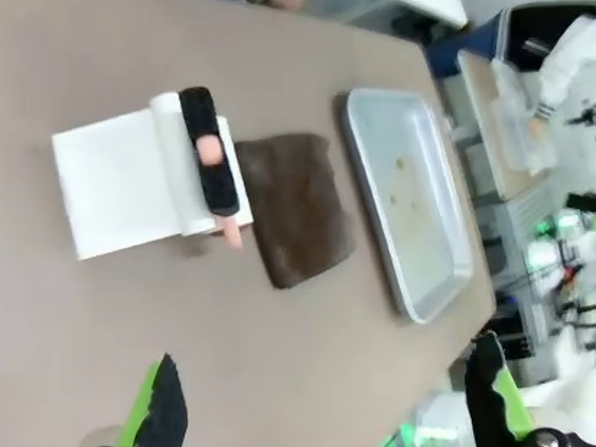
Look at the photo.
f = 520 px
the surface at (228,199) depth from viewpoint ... 13.0 inches
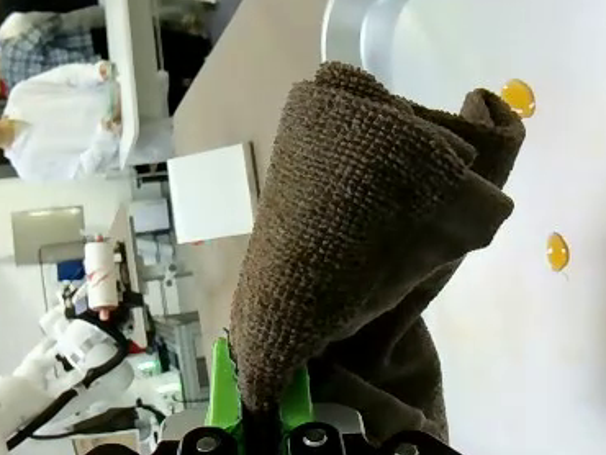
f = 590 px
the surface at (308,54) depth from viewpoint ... 20.3 inches
